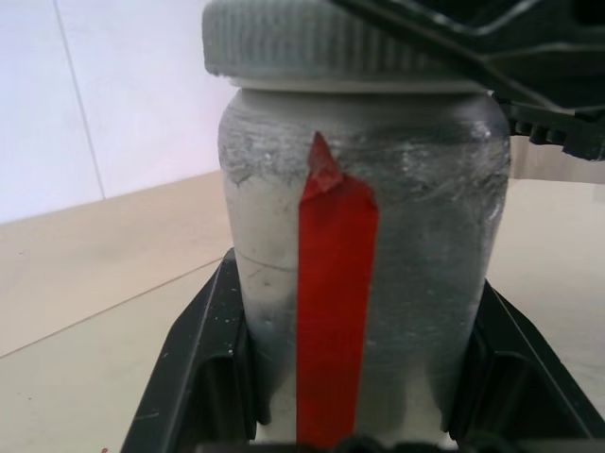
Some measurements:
**the depth at the point at (69, 65), in cm? Return JSON.**
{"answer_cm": 53.8}

**I'd like to know which is nearer the camera: the point at (171, 280) or the point at (282, 176). Return JSON.**
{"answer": "point at (282, 176)"}

**What's the depth of the point at (231, 345) in this frame, in cm? Return JSON.**
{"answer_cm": 5.9}

**Roughly how far is the point at (171, 280) from the point at (282, 176) in the actual scene, in cm? Return JSON.**
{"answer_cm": 30.3}

**Depth estimate for the point at (406, 435), please. [cm] Return JSON.**
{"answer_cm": 6.5}

**What's the distance to the point at (93, 145) from the camera position, in cm? Return JSON.**
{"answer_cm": 58.0}

**What's the camera's distance to the point at (471, 427), in cm? Return JSON.**
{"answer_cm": 6.5}

**Please determine how far apart the point at (93, 145) and the point at (69, 65) are. [cm] Return JSON.**
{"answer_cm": 11.7}

